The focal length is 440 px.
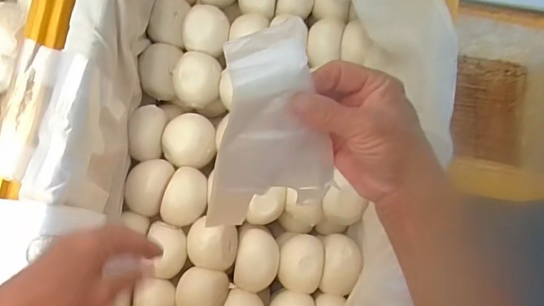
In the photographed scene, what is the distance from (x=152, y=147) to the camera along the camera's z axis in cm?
66.9

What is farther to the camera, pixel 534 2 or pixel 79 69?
pixel 534 2

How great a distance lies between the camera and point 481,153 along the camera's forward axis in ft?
4.554

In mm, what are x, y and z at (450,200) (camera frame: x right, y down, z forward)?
(128, 34, 318)

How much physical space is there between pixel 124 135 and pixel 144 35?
7.33 inches

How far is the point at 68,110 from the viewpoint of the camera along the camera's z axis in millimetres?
493

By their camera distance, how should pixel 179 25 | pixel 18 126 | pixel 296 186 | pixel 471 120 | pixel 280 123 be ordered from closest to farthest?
pixel 280 123 < pixel 296 186 < pixel 18 126 < pixel 179 25 < pixel 471 120

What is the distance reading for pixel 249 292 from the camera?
0.635 m

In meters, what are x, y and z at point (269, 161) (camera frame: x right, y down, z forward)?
(-0.002, 0.007, 0.327)

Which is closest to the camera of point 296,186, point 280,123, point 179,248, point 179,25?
point 280,123

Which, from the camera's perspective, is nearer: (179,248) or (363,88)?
(363,88)

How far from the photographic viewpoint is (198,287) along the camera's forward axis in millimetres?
618

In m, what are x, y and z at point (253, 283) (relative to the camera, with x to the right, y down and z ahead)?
(-0.027, 0.192, 0.636)

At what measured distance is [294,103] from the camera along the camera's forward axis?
29.8 centimetres

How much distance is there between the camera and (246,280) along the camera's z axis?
0.637 meters

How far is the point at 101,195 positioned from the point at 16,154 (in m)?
0.120

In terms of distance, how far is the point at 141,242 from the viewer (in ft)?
1.192

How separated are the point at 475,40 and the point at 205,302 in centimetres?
111.3

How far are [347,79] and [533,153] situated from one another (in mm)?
1256

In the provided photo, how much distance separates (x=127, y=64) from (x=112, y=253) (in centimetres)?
34.9

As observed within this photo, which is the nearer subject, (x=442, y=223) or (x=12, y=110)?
(x=442, y=223)

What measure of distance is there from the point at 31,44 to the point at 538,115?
134.4 cm

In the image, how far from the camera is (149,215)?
2.129 feet
